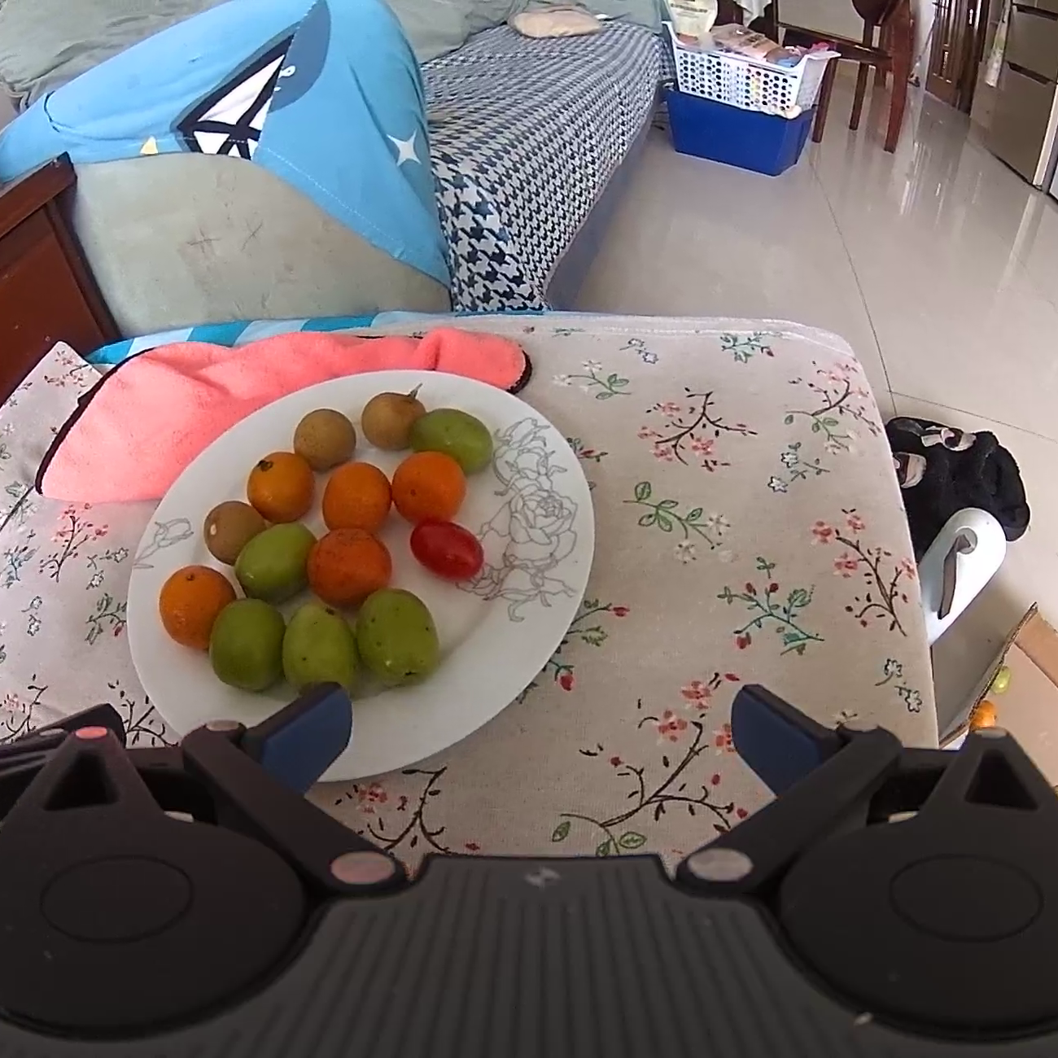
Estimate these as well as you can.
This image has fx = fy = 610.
The width of the red cherry tomato is 27 millimetres.
The pink towel lies at roughly 282 millimetres from the camera.
The depth of the white plate is 243 millimetres.
